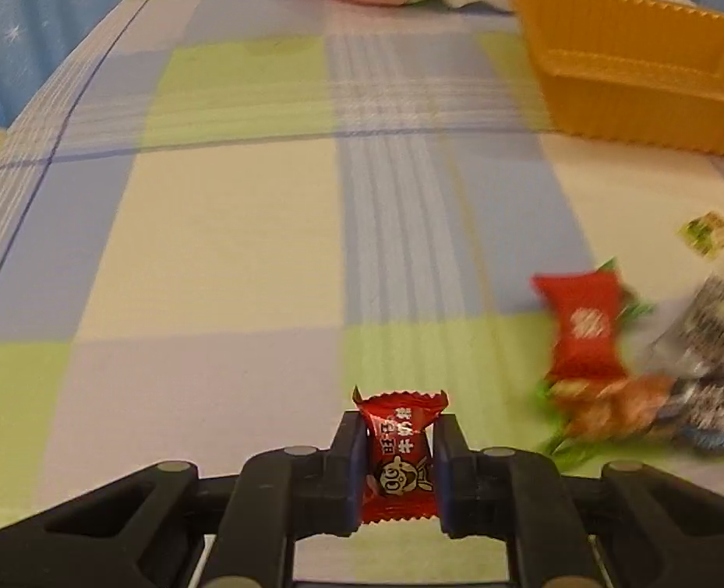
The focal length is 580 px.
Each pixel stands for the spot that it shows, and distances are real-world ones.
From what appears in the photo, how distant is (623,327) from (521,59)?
1.038 ft

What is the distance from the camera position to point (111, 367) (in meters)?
0.279

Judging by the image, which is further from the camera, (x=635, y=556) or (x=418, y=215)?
(x=418, y=215)

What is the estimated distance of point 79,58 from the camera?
52.0cm

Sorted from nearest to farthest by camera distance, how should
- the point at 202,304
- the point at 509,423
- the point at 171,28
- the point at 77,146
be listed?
the point at 509,423
the point at 202,304
the point at 77,146
the point at 171,28

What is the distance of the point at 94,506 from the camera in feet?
0.265

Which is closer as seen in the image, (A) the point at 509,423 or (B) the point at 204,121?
(A) the point at 509,423

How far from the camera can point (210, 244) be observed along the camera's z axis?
1.112 feet

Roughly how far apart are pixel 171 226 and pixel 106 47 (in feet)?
1.064

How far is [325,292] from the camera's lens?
31.4 centimetres

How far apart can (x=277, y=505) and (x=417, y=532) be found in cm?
16.0

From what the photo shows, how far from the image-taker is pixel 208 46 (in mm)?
520

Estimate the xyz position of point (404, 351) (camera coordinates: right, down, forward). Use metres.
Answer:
(0.021, 0.028, 0.287)

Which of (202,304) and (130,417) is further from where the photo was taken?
(202,304)

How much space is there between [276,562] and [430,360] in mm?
219

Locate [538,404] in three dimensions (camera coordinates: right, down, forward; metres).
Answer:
(0.083, 0.053, 0.264)

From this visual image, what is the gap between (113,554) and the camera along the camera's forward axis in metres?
0.066

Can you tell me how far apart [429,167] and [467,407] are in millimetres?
186

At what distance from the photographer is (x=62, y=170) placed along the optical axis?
1.288 ft

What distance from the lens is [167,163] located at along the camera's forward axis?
15.53 inches

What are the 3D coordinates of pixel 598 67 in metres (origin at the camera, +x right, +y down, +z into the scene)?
(0.224, -0.218, 0.496)

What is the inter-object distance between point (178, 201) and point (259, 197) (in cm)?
5.5

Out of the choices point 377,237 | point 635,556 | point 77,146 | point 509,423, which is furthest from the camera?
point 77,146
